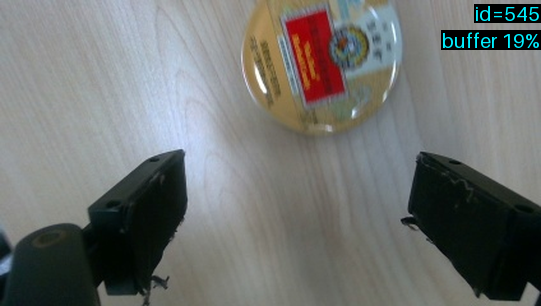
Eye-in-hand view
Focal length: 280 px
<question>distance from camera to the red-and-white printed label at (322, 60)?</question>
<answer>11.9 cm.</answer>
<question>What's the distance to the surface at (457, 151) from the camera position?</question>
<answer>Roughly 15.5 cm.</answer>
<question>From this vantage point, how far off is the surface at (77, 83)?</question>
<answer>About 14.0 cm.</answer>
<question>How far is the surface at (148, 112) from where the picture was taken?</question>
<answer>14.4 cm.</answer>
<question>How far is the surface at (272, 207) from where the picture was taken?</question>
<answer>Maybe 15.8 cm.</answer>
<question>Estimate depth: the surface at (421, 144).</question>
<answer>It's roughly 15.3 cm from the lens.</answer>
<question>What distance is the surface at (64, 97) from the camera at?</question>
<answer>It's 14.1 cm away.</answer>
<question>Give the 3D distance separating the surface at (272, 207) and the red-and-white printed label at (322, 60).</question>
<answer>8.3 cm or so.</answer>
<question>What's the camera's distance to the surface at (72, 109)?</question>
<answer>Maybe 14.3 cm.</answer>
